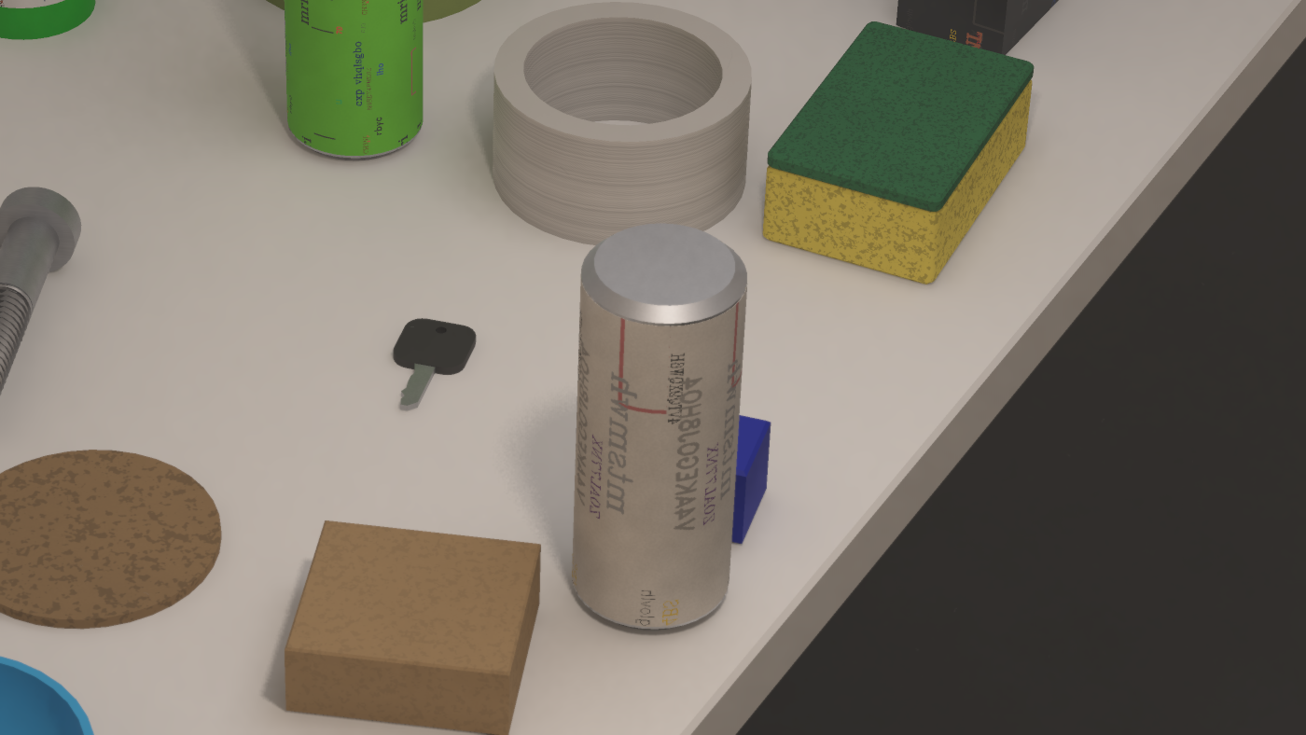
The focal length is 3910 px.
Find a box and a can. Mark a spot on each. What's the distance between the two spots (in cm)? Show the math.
Box: pixel (413, 628), depth ≈ 125.9 cm
Can: pixel (657, 424), depth ≈ 124.7 cm
Difference in the image plane ≈ 10.2 cm
Depth difference = 125.9 − 124.7 = 1.2 cm
Total distance = √(difference in the image plane² + depth difference²) = √(10.2² + 1.2²) = 10.3 cm
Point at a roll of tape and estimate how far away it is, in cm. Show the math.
Position in the image: (626, 83)
Edge pixels: (494, 122), (748, 125)
Size in the image = √((748 − 494)² + (125 − 122)²) = 254 px
Real size ≈ 9.6 cm
Depth = focal length × real size / size in the image = 3910 × 9.6 / 254 = 147.8 cm
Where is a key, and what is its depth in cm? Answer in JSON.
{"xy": [431, 354], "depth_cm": 141.6}
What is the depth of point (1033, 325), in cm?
145.5
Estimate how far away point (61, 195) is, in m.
1.45
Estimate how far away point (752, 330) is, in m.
1.44
